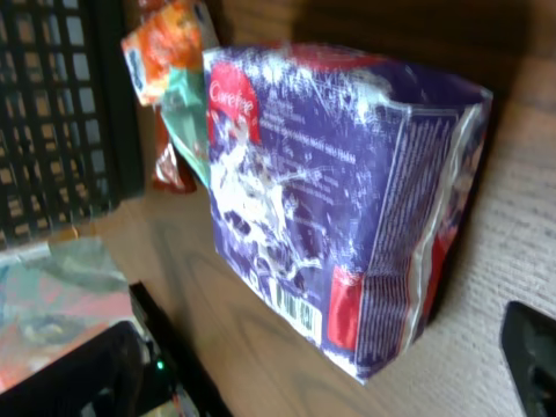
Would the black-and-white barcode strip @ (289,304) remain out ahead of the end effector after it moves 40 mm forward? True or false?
true
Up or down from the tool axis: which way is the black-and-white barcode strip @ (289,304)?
down
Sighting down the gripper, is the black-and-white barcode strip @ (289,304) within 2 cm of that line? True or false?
false
